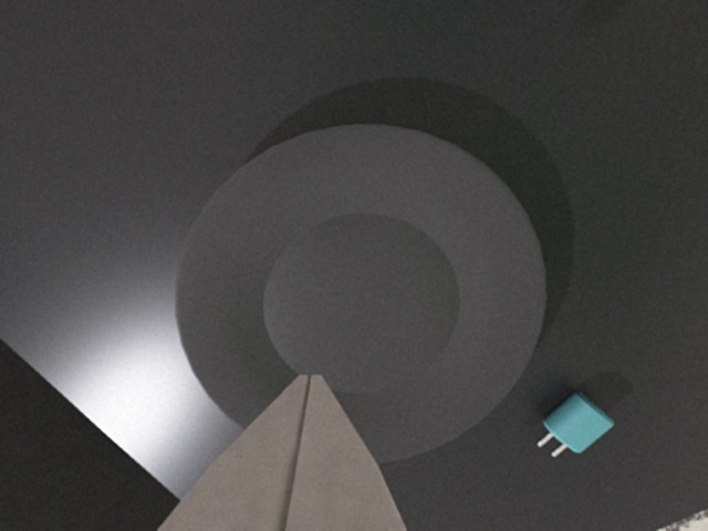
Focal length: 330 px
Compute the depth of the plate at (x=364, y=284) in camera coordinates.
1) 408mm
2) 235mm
2

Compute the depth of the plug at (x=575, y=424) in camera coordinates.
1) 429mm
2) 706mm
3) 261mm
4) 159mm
3

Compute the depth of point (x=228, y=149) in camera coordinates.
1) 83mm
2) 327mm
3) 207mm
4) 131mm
3

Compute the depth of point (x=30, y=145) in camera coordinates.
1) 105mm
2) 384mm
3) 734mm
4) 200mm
4

